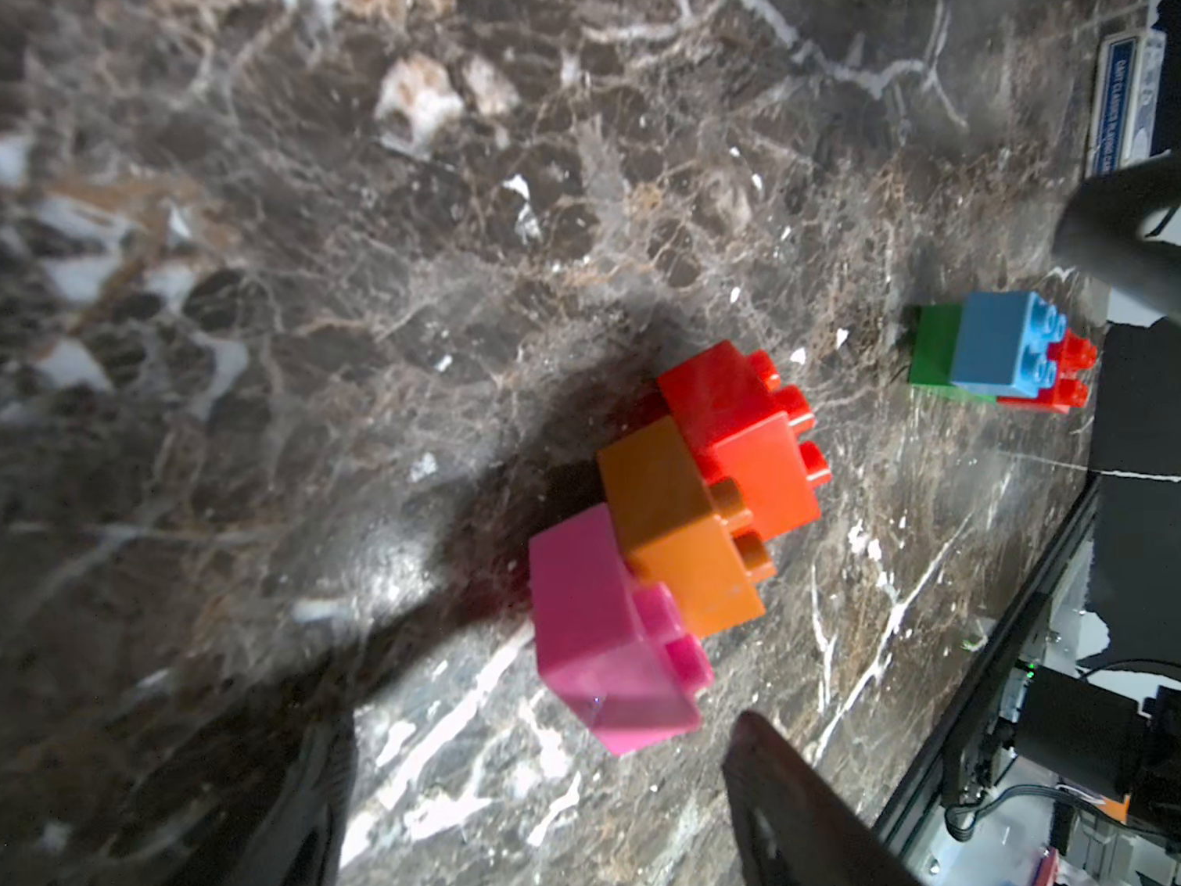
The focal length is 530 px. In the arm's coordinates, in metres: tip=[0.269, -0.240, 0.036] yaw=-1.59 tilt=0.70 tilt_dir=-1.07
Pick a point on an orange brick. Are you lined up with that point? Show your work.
Orange brick: at (678, 543)
Spot straight below the gripper: (470, 678)
Error right in the image ≈ 0.024 m
Error up in the image ≈ 0.032 m
Image right, in the arm's axes = (cos(yaw), sin(yaw)) = (cos(-1.59), sin(-1.59)) = (-0.019, -1.000)
Image up, in the arm's axes = (-sin(yaw), cos(yaw)) = (1.000, -0.019)
Move = error right × image right + error up × image up = 0.024 × (-0.019, -1.000) + 0.032 × (1.000, -0.019) = (0.032, -0.025) m
Goal = tip + move = (0.269, -0.240) + (0.032, -0.025) = (0.301, -0.265) m
Distance to move = √(0.032² + (-0.025)²) = 0.041 m
Lined up (within 0.02 m)? 0.041 ≥ 0.02, so no
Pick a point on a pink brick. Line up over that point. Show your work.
Pink brick: at (604, 658)
Spot straight below the gripper: (470, 678)
Error right in the image ≈ 0.007 m
Error up in the image ≈ 0.017 m
Image right, in the arm's axes = (cos(yaw), sin(yaw)) = (cos(-1.59), sin(-1.59)) = (-0.019, -1.000)
Image up, in the arm's axes = (-sin(yaw), cos(yaw)) = (1.000, -0.019)
Move = error right × image right + error up × image up = 0.007 × (-0.019, -1.000) + 0.017 × (1.000, -0.019) = (0.017, -0.007) m
Goal = tip + move = (0.269, -0.240) + (0.017, -0.007) = (0.286, -0.247) m
Distance to move = √(0.017² + (-0.007)²) = 0.018 m
Lined up already (within 0.02 m)? 0.018 < 0.02, so yes
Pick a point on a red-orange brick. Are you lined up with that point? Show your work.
Red-orange brick: at (743, 437)
Spot straight below the gripper: (470, 678)
Error right in the image ≈ 0.043 m
Error up in the image ≈ 0.049 m
Image right, in the arm's axes = (cos(yaw), sin(yaw)) = (cos(-1.59), sin(-1.59)) = (-0.019, -1.000)
Image up, in the arm's axes = (-sin(yaw), cos(yaw)) = (1.000, -0.019)
Move = error right × image right + error up × image up = 0.043 × (-0.019, -1.000) + 0.049 × (1.000, -0.019) = (0.048, -0.044) m
Goal = tip + move = (0.269, -0.240) + (0.048, -0.044) = (0.317, -0.284) m
Distance to move = √(0.048² + (-0.044)²) = 0.065 m
Lined up (within 0.02 m)? 0.065 ≥ 0.02, so no
